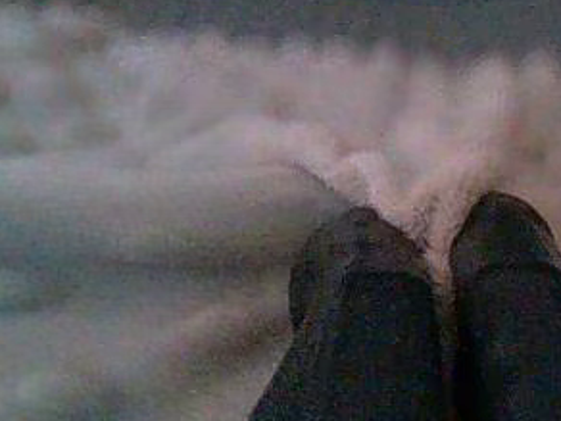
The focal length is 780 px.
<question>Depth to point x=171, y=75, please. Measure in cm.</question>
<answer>14.8 cm</answer>
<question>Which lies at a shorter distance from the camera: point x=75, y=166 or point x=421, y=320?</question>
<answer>point x=421, y=320</answer>
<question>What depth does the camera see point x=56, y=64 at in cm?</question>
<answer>14.6 cm</answer>
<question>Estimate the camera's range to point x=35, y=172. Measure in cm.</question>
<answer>10.7 cm</answer>
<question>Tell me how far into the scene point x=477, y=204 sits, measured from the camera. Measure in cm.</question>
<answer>9.1 cm</answer>
